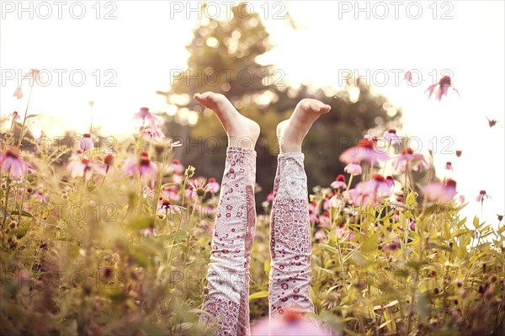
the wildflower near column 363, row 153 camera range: 1.5 meters
